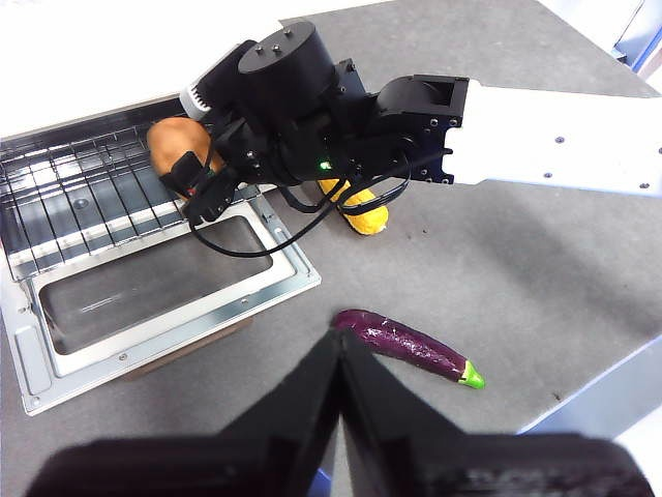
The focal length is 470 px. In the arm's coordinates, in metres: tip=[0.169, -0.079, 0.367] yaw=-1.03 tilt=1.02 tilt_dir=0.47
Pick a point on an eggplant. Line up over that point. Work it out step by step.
Eggplant: pixel (403, 347)
Where the gripper would land: below the picture
Offset right in the picture ≈ 0.101 m
Offset up in the picture ≈ 0.166 m
Picture right, in the arm's axes = (cos(yaw), sin(yaw)) = (cos(-1.03), sin(-1.03)) = (0.515, -0.857)
Picture up, in the arm's axes = (-sin(yaw), cos(yaw)) = (0.857, 0.515)
Move = offset right · picture right + offset up · picture up = 0.101 · (0.515, -0.857) + 0.166 · (0.857, 0.515) = (0.194, -0.001) m
Target = tip + move = (0.169, -0.079) + (0.194, -0.001) = (0.363, -0.080) m
Distance to move = √(0.194² + (-0.001)²) = 0.194 m
Lined up to begin with (within 0.02 m)? 0.194 ≥ 0.02, so no
